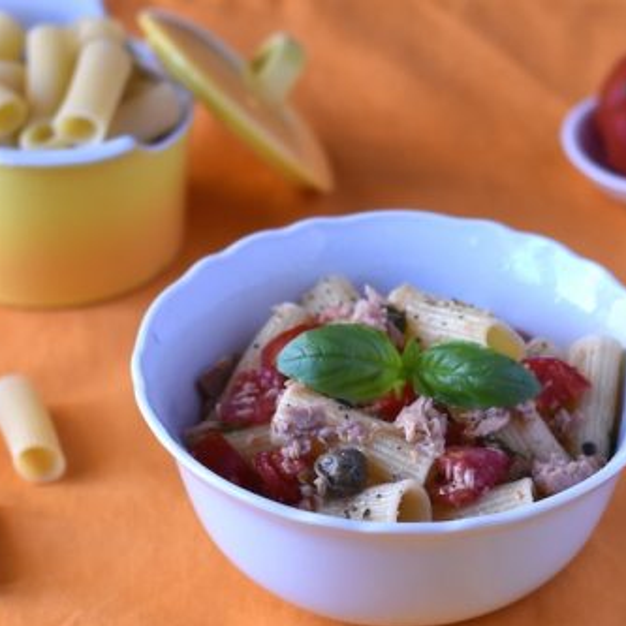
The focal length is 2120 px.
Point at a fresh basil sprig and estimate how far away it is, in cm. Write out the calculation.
Position in the image: (390, 371)
Edge pixels: (279, 354), (540, 386)
Size in the image = sqrt((540 - 279)^2 + (386 - 354)^2) = 263 px
Real size ≈ 7.3 cm
Distance = focal length * real size / size in the image = 2120 * 7.3 / 263 = 58.8 cm
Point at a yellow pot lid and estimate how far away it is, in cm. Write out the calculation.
Position in the image: (245, 93)
Edge pixels: (151, 10), (333, 181)
Size in the image = sqrt((333 - 151)^2 + (181 - 10)^2) = 250 px
Real size ≈ 9.0 cm
Distance = focal length * real size / size in the image = 2120 * 9.0 / 250 = 76.3 cm
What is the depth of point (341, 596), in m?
0.58
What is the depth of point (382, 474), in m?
0.59
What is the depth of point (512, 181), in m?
0.82
